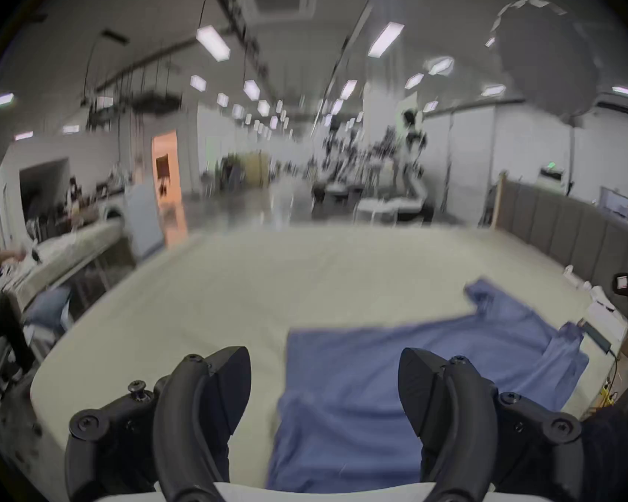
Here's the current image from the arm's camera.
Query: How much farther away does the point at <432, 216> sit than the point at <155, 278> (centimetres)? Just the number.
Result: 188.6
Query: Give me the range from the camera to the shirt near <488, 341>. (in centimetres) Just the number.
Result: 32.0
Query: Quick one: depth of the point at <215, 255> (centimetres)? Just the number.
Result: 78.7
